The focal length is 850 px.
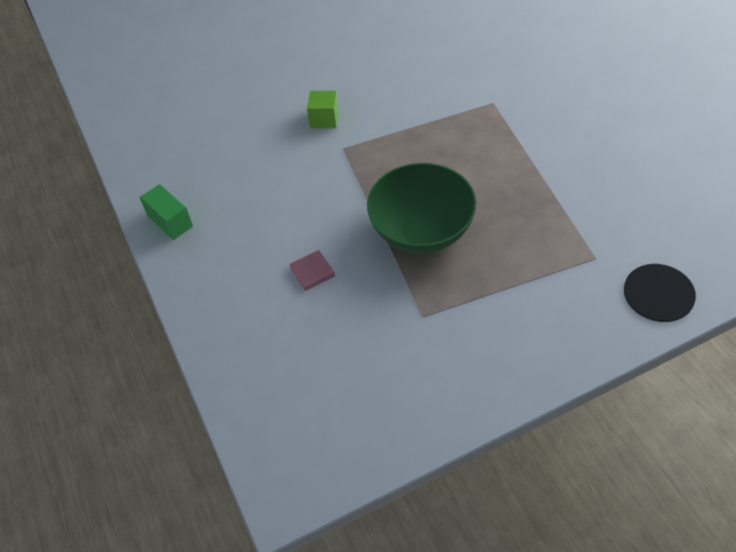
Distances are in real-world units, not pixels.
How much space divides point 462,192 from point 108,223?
4.353ft

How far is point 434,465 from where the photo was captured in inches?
38.92

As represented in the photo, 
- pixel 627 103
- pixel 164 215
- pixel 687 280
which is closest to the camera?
pixel 687 280

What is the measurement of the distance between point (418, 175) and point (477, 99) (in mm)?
224

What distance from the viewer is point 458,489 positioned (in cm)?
173.3

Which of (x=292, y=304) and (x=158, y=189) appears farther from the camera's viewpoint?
(x=158, y=189)

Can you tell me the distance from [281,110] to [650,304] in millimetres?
647

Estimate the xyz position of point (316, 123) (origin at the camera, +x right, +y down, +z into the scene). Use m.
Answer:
(-0.080, -0.238, 1.323)

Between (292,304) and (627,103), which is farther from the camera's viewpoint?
(627,103)

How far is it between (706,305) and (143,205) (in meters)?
0.786

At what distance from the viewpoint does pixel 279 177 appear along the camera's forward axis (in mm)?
1276

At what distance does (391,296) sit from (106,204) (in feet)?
4.481

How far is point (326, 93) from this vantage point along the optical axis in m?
1.317

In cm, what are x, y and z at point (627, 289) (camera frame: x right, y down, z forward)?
(34.0, 1.7, 111.0)

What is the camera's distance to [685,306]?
1.088 metres

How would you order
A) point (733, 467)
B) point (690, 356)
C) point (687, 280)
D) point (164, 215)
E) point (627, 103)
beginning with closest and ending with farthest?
point (687, 280) → point (164, 215) → point (627, 103) → point (733, 467) → point (690, 356)

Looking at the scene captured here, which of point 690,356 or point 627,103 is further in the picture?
point 690,356

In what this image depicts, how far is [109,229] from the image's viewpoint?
2.214 meters

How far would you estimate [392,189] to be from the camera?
1.201 m

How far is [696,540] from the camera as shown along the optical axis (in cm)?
164.1

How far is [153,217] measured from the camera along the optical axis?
1224mm

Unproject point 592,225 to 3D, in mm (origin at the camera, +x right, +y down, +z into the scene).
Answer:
(313, -70, 1181)

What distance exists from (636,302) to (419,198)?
1.083ft
